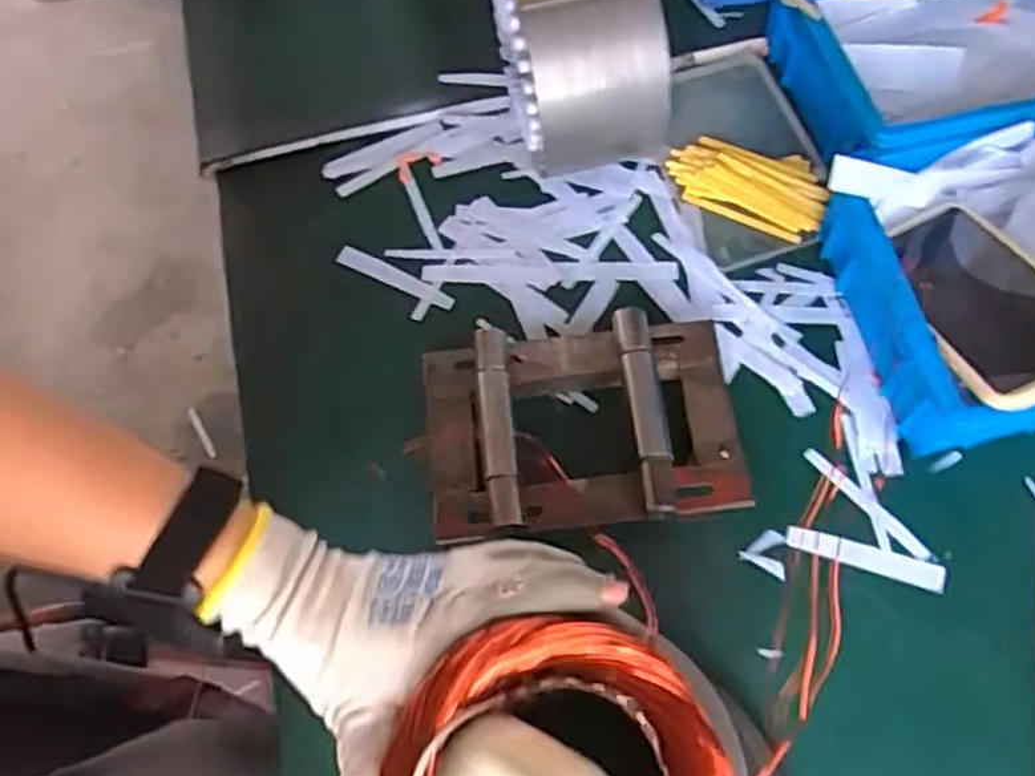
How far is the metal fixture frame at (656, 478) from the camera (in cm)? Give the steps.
Endpoints: (424, 447), (732, 403)
Physical span ≈ 20.1 cm
Apparent span = √((732 - 424)² + (447 - 403)²) = 311 px
Focal length ≈ 800 px
Distance = focal length · physical span / apparent span = 800 · 20.1 / 311 = 51.7 cm
